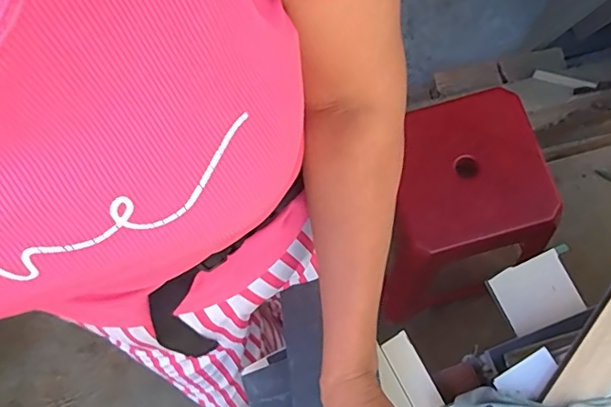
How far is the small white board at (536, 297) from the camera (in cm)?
65.7
